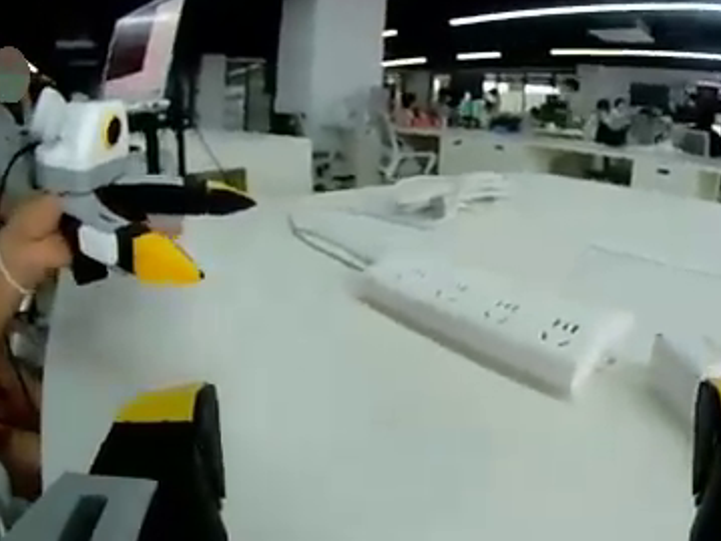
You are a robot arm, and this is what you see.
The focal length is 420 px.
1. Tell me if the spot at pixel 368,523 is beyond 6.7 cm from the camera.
yes
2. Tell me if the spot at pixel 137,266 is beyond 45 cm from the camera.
no
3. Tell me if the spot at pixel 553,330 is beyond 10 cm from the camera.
yes
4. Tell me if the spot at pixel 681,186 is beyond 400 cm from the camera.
no
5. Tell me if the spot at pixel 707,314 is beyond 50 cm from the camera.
no
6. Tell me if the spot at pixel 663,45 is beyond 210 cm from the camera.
yes
